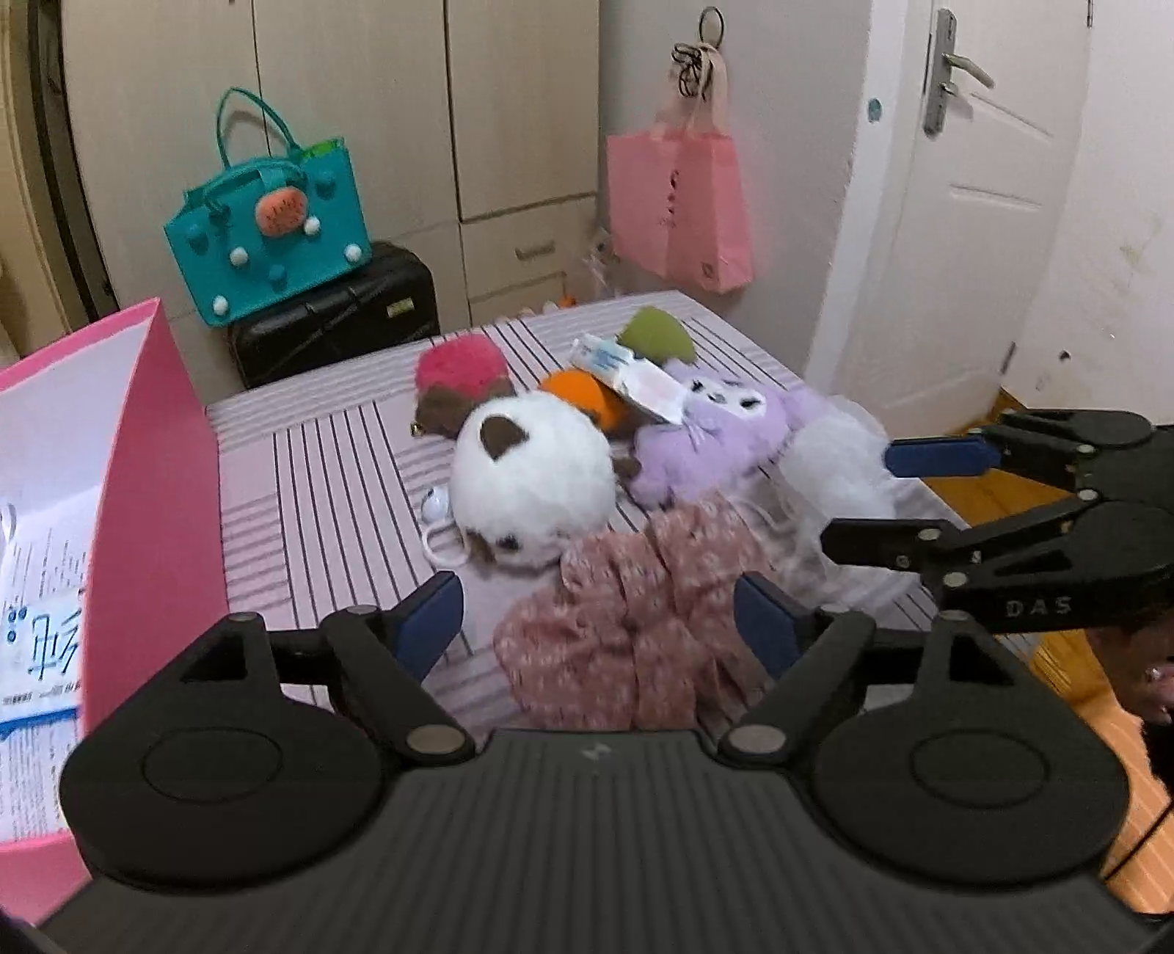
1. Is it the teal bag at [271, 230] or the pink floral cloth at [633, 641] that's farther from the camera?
The teal bag
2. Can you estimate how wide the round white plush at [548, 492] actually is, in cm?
6.7 centimetres
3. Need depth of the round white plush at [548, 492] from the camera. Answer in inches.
8.1 inches
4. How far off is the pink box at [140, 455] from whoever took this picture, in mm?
156 millimetres
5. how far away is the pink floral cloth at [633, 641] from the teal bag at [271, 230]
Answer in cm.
73.1 centimetres
